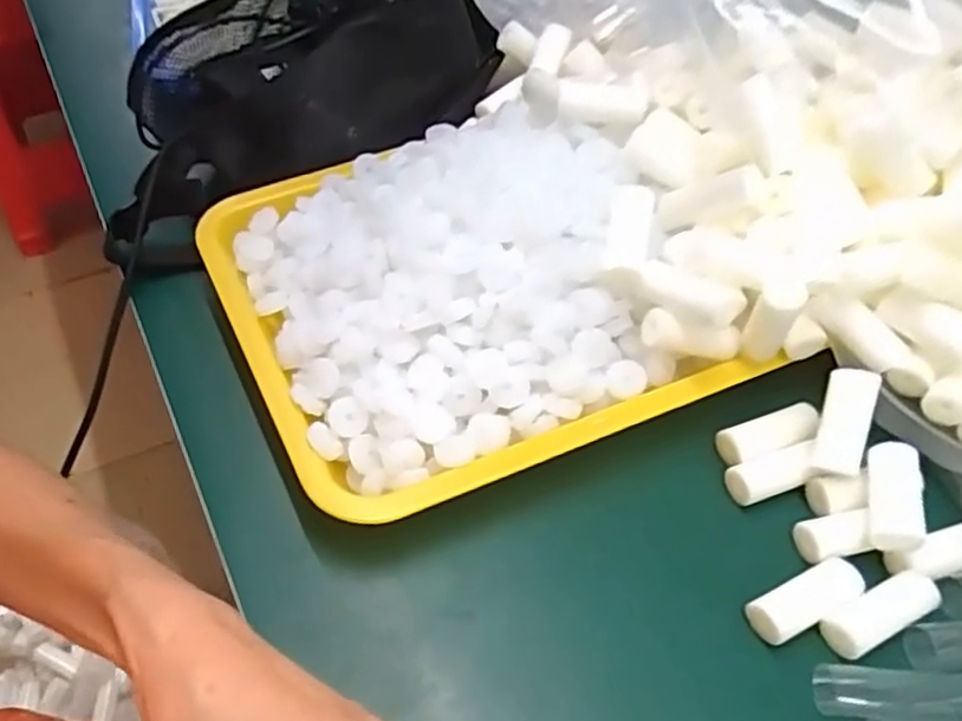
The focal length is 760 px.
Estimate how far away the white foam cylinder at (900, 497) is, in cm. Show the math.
Opposite edges: (891, 441), (899, 552)
True size: about 5.2 cm
Size in pixels = sqrt((899 - 891)^2 + (552 - 441)^2) = 111 px
Distance from the camera = focal length * true size / size in pixels = 760 * 5.2 / 111 = 35.6 cm
